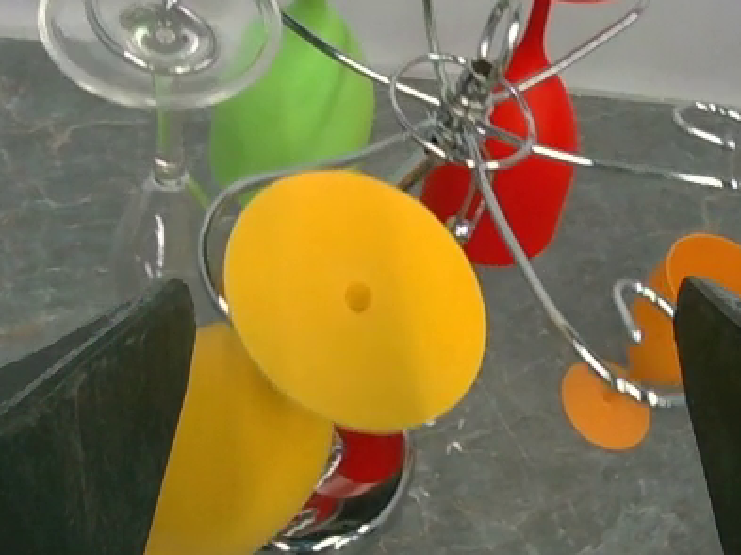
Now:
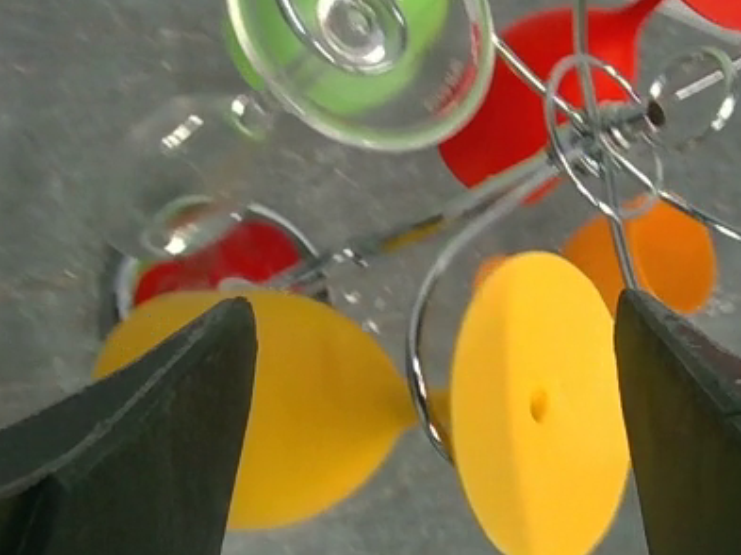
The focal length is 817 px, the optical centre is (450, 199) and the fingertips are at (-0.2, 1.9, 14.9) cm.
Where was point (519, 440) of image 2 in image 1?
[326, 323]
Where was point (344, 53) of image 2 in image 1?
[159, 58]
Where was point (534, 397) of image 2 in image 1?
[351, 291]
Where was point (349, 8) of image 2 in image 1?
[160, 29]
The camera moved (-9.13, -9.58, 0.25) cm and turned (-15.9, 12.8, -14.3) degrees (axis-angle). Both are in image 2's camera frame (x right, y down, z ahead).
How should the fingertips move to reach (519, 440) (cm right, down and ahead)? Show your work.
Match in image 1: (326, 323)
Lens distortion: small
Without the rotation = (326, 323) rotated by (15.9, -12.8, 14.3) degrees = (130, 36)
Disparity in y = 36 - 440 = -404 px
Pixels from centre = 36 - 199 = -163 px
Depth = (focal length * move down - pixels from centre * move ahead) / disparity = (817 * (-9.58) - (-163) * 0.25) / (-404) = (-7826.86 - (-40.75)) / (-404) = -7786.11 / (-404) = 19.3 cm
Right of the camera = (x - centre x) * depth / focal length = (519 - 450) * 19.3 / 817 = 1.6 cm
Down from the camera = (y - centre y) * depth / focal length = (440 - 199) * 19.3 / 817 = 5.7 cm
From the fingertips = (right, down, depth) - fingertips = (1.6, 5.7, 19.3) - (-0.2, 1.9, 14.9) = (1.8, 3.8, 4.4) cm
Between the fingers? no
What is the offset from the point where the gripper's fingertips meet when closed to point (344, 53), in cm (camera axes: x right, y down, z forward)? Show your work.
Match in image 1: (159, 58)
Lens distortion: small
Without the rotation = (159, 58) rotated by (15.9, -12.8, 14.3) degrees = (-28, -340)
Disparity in y = -340 - 53 = -393 px
Pixels from centre = -340 - 199 = -539 px
Depth = (focal length * move down - pixels from centre * move ahead) / disparity = (817 * (-9.58) - (-539) * 0.25) / (-393) = (-7826.86 - (-134.75)) / (-393) = -7692.11 / (-393) = 19.6 cm
Right of the camera = (x - centre x) * depth / focal length = (344 - 450) * 19.6 / 817 = -2.5 cm
Down from the camera = (y - centre y) * depth / focal length = (53 - 199) * 19.6 / 817 = -3.5 cm
From the fingertips = (right, down, depth) - fingertips = (-2.5, -3.5, 19.6) - (-0.2, 1.9, 14.9) = (-2.3, -5.4, 4.7) cm
Between the fingers? no
